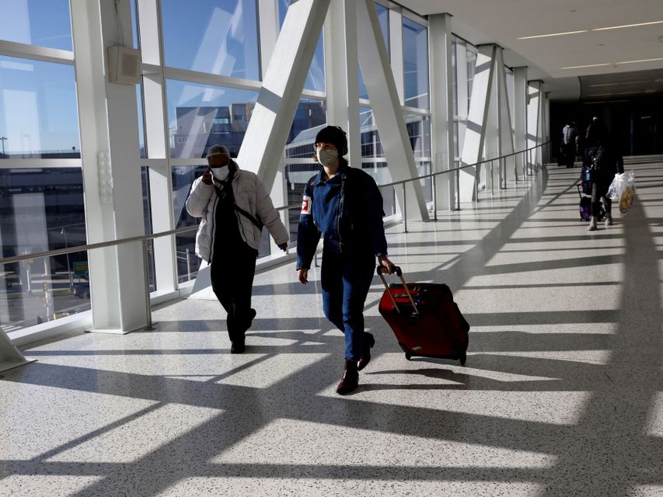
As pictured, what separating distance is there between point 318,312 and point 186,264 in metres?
2.86

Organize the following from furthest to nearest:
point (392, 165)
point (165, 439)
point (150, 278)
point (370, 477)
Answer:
point (392, 165) → point (150, 278) → point (165, 439) → point (370, 477)

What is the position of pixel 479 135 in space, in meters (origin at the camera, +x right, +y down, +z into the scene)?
(4.05, -3.09, 19.43)

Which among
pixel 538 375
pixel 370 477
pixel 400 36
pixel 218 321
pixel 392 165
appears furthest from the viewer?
pixel 400 36

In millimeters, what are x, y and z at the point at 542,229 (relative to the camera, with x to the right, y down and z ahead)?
(3533, -319, 11932)

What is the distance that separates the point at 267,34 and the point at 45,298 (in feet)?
18.4

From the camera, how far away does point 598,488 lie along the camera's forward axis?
116 inches

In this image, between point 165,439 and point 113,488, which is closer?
point 113,488

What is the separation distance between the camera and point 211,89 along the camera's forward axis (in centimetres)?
974

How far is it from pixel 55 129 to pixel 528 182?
820 inches

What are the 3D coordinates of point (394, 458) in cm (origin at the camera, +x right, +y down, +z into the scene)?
(30, 99, 334)

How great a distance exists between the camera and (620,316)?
19.4 feet

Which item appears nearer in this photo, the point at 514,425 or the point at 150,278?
the point at 514,425

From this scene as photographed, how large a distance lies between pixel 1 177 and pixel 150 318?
177 centimetres

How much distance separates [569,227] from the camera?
38.9ft

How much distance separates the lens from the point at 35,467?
3.47 m

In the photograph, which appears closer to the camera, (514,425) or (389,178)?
(514,425)

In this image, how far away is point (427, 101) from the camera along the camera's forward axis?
62.7 feet

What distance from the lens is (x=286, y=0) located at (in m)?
11.8

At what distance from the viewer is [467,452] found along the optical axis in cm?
338

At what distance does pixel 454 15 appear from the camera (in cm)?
1427

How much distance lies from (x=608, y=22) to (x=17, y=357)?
504 inches

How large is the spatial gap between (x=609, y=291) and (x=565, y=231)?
4748 millimetres
